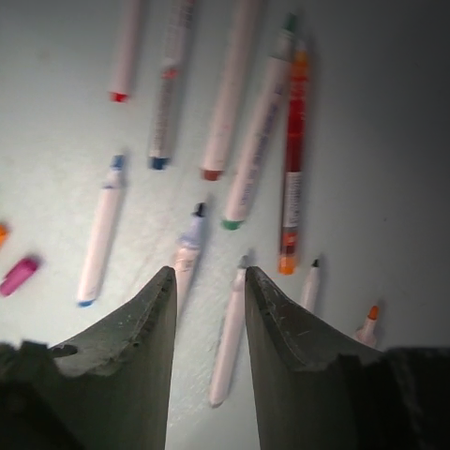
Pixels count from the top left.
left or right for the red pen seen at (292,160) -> right
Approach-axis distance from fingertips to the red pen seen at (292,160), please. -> approximately 7.6 cm
